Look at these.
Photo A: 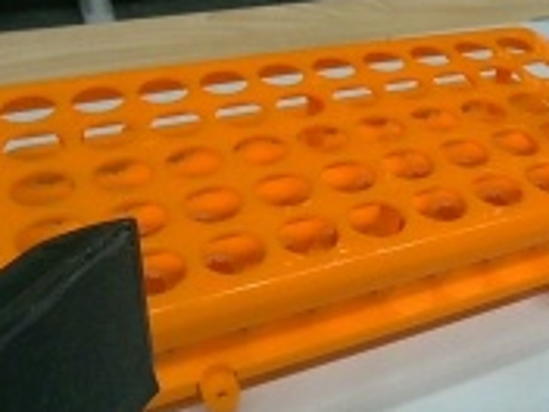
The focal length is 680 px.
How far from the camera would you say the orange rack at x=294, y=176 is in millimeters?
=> 225 millimeters or so.
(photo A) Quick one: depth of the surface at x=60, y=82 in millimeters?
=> 264 millimeters from the camera.
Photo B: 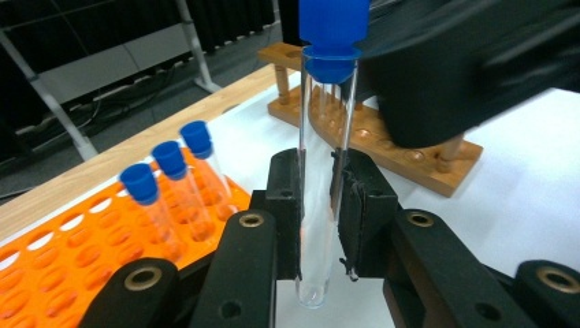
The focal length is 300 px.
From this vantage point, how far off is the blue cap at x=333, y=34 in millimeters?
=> Approximately 56 millimeters.
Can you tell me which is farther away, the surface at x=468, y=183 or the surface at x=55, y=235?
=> The surface at x=468, y=183 sits farther back.
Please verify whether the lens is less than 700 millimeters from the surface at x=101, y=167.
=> Yes
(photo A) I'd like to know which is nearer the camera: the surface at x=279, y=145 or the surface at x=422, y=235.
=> Looks like the surface at x=422, y=235.
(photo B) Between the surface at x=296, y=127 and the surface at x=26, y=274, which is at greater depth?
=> My answer is the surface at x=296, y=127.
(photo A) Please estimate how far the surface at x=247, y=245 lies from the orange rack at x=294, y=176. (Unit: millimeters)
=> Around 34 millimeters, point to point.
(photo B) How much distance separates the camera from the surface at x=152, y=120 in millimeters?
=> The camera is 1646 millimeters from the surface at x=152, y=120.
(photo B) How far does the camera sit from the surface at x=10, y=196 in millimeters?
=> Its depth is about 1329 millimeters.
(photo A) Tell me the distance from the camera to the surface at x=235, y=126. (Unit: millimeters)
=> I'd say 246 millimeters.
